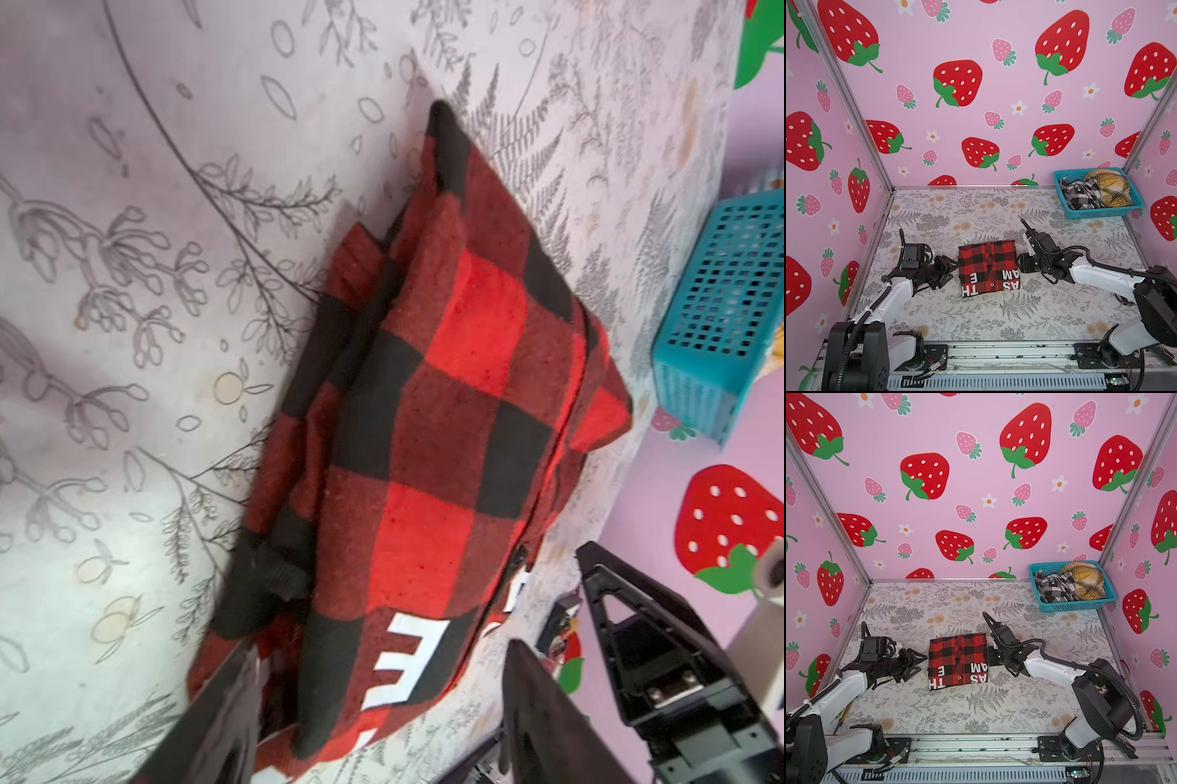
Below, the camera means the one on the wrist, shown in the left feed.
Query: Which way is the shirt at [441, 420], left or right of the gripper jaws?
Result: Pretty sure it's right.
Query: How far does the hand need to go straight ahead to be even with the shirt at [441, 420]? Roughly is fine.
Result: Approximately 6 centimetres.
